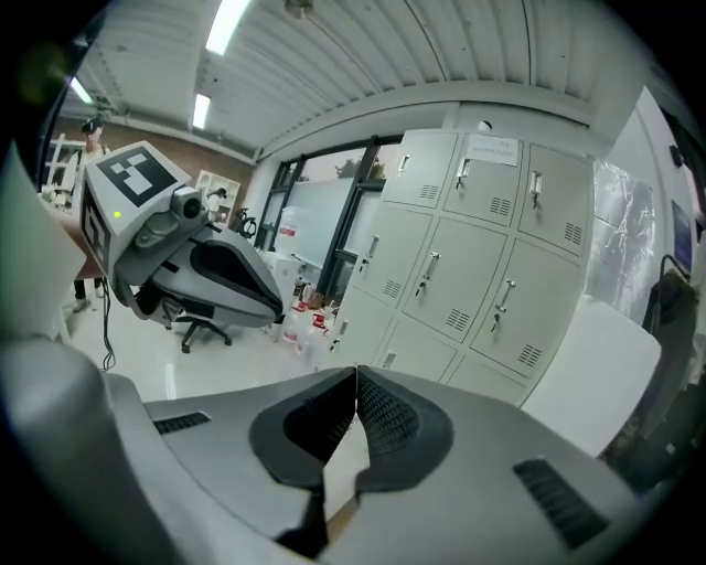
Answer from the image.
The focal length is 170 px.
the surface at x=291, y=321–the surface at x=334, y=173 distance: 2.1 m.
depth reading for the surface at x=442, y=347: 0.6 m.
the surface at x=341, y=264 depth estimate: 2.0 m.
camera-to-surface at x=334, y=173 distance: 2.2 m.
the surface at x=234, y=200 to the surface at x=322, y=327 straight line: 4.5 m.
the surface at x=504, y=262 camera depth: 0.5 m.
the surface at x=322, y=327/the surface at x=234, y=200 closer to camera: The surface at x=322, y=327.
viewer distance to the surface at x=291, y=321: 1.5 m.
